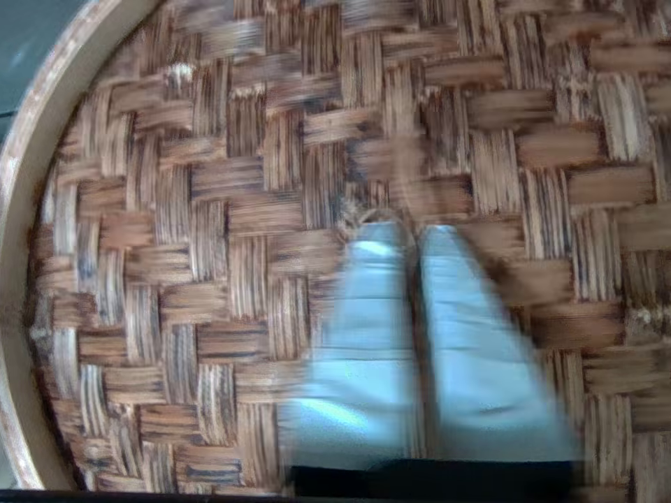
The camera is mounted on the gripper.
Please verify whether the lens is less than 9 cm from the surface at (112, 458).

Nope

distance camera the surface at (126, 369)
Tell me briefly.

The depth of the surface at (126, 369) is 16.5 cm.

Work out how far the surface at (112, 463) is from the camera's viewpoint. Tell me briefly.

Measured from the camera, the surface at (112, 463) is 16.3 cm away.

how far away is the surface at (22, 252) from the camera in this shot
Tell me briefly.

The distance between the lens and the surface at (22, 252) is 17.6 cm.

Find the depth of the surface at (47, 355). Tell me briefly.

The camera is separated from the surface at (47, 355) by 17.1 cm.

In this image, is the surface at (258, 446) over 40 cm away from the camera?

Nope

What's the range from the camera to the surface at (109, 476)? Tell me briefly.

Relative to the camera, the surface at (109, 476) sits at a depth of 16.3 cm.

